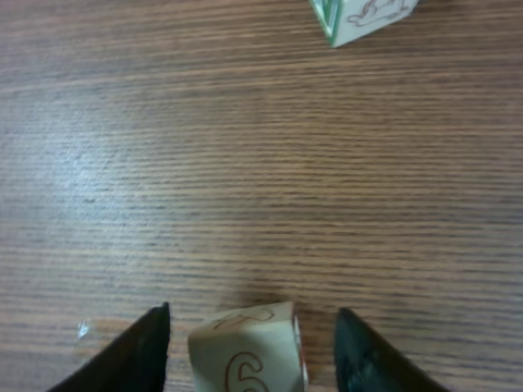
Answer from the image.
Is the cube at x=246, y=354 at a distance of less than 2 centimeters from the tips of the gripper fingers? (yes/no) yes
